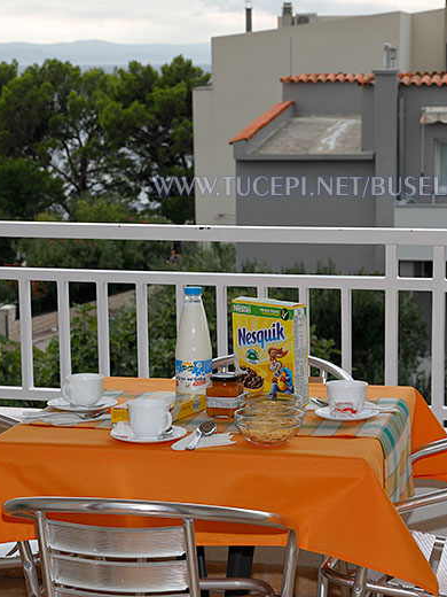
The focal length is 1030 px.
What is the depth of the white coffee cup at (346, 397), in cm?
201.6
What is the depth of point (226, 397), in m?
2.03
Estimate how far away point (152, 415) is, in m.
1.87
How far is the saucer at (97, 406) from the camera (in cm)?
210.4
